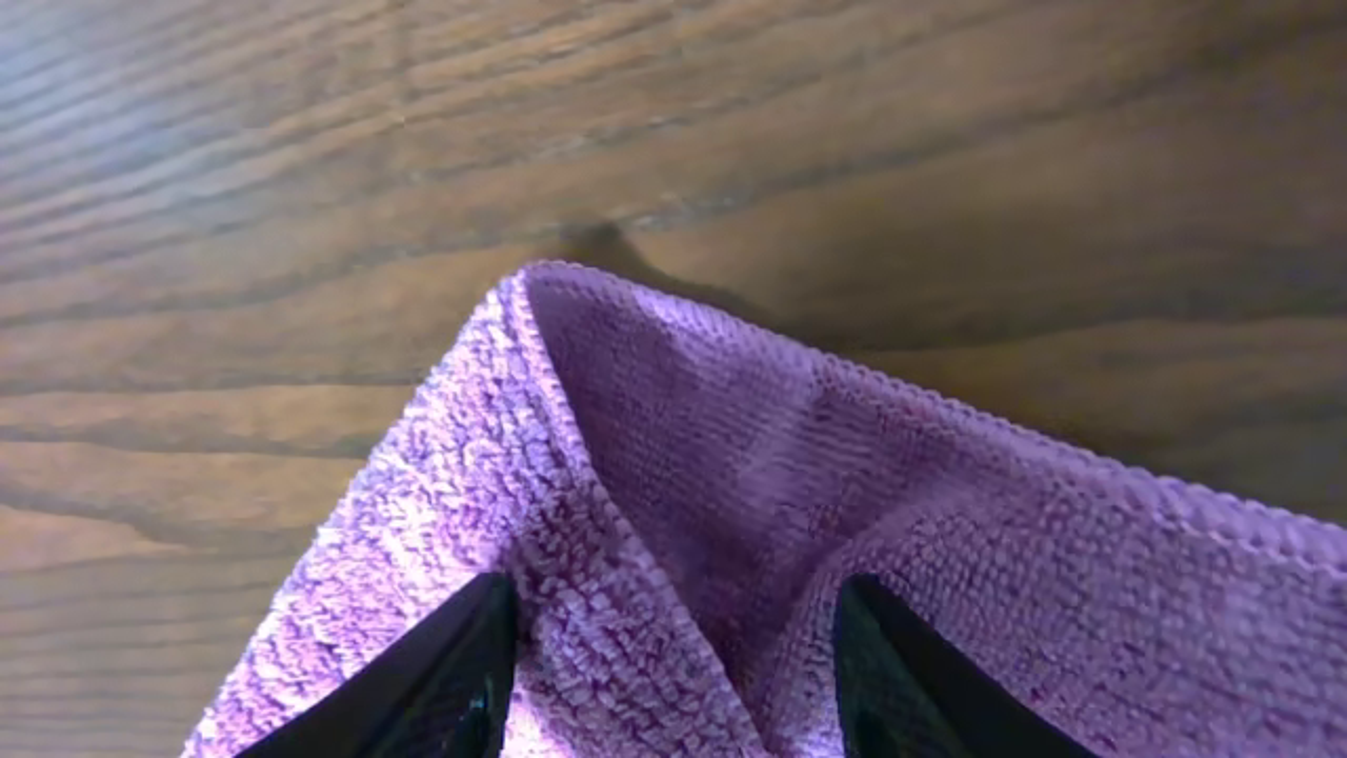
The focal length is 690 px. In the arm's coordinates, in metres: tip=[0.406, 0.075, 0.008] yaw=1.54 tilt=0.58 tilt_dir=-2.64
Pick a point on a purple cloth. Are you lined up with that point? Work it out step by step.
Purple cloth: pixel (638, 455)
Spot straight below the gripper: (665, 626)
Error right in the picture ≈ -0.008 m
Error up in the picture ≈ 0.023 m
Picture right, in the arm's axes = (cos(yaw), sin(yaw)) = (cos(1.54), sin(1.54)) = (0.031, 1.000)
Picture up, in the arm's axes = (-sin(yaw), cos(yaw)) = (-1.000, 0.031)
Move = error right × picture right + error up × picture up = -0.008 × (0.031, 1.000) + 0.023 × (-1.000, 0.031) = (-0.023, -0.007) m
Goal = tip + move = (0.406, 0.075) + (-0.023, -0.007) = (0.383, 0.068) m
Length of the move = √((-0.023)² + (-0.007)²) = 0.024 m
Lined up (within 0.02 m)? 0.024 ≥ 0.02, so no
